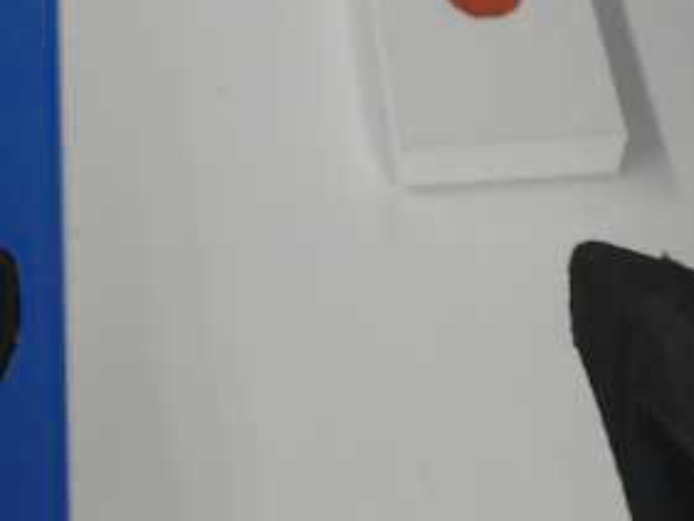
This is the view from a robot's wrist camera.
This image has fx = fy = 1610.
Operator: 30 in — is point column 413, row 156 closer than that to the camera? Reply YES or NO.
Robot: YES
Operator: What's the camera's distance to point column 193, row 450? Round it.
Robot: Its depth is about 14 in.
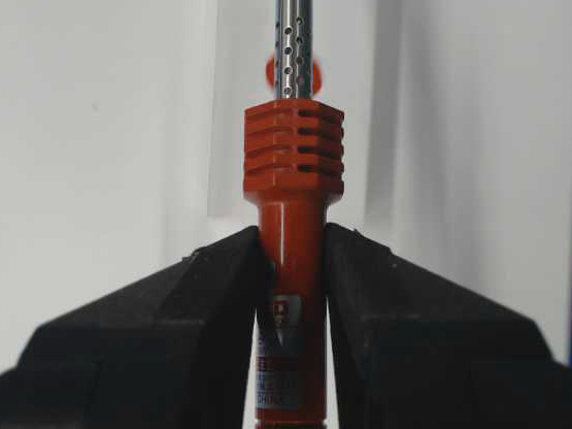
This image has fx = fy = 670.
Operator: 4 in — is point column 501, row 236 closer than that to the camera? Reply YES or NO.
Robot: NO
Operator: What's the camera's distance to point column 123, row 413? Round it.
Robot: Its depth is about 3 in.
